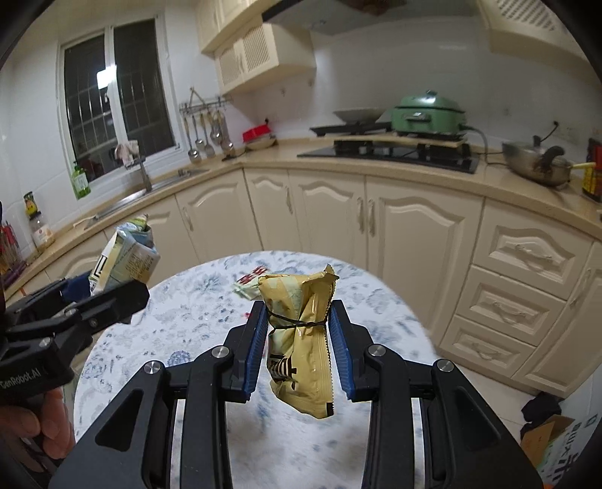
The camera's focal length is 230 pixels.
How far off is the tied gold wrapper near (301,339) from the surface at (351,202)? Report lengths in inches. 30 inches
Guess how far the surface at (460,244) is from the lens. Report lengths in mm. 554 millimetres
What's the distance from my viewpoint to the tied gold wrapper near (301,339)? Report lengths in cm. 10 centimetres
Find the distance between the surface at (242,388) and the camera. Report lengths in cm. 6 centimetres
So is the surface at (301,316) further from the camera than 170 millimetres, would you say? no
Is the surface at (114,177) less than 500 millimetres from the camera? no
